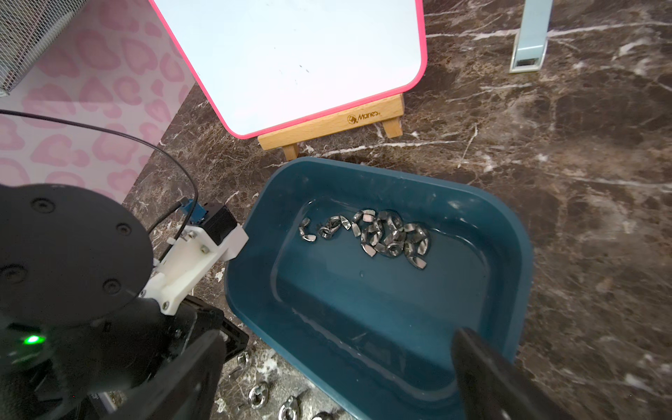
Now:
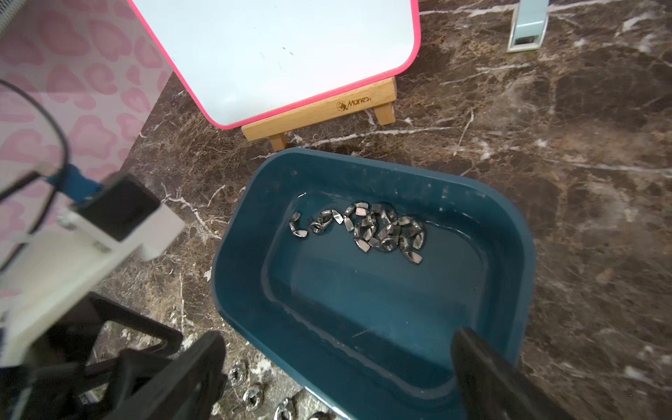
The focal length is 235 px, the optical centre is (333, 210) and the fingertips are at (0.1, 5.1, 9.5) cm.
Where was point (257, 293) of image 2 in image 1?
[266, 294]
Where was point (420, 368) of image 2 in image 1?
[422, 369]
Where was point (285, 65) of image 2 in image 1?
[301, 81]
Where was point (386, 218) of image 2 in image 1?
[392, 224]
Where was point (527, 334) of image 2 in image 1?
[527, 340]
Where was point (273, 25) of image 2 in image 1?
[291, 45]
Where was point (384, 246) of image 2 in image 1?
[389, 251]
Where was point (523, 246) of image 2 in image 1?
[522, 254]
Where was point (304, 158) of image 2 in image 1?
[315, 166]
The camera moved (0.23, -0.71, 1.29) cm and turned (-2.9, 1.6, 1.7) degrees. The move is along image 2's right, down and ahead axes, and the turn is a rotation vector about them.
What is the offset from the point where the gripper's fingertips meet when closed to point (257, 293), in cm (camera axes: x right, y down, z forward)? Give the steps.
Match in image 1: (266, 294)
Lens distortion: small
Without the rotation = (266, 294) rotated by (2.9, -1.6, -1.7) degrees = (262, 283)
Shift in y = 283 − 293 = -10 px
Pixels from centre = 283 − 210 = 73 px
Depth = (focal length × move down − pixels from centre × move ahead) ÷ shift = (235 × (-0.71) − 73 × 1.29) ÷ (-10) = (-166.85 − 94.17) ÷ (-10) = -261.02 ÷ (-10) = 26.1 cm
Right of the camera ≈ -8.4 cm
Down from the camera ≈ 8.6 cm
From the fingertips = (right, down, depth) − fingertips = (-8.4, 8.6, 26.1) − (0.1, 5.1, 9.5) = (-8.5, 3.5, 16.6) cm
Is that point where the fingertips would close? no
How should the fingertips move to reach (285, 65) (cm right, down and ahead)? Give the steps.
Match in image 1: (301, 81)
Lens distortion: small
Without the rotation = (301, 81) rotated by (2.9, -1.6, -1.7) degrees = (289, 66)
Shift in x = 289 − 285 = 4 px, too small to triangulate
Depth ≈ 25.5 cm
Right of the camera ≈ -5.1 cm
Down from the camera ≈ -14.7 cm
From the fingertips = (right, down, depth) − fingertips = (-5.1, -14.7, 25.5) − (0.1, 5.1, 9.5) = (-5.2, -19.8, 16.0) cm
Is that point where the fingertips would close? no
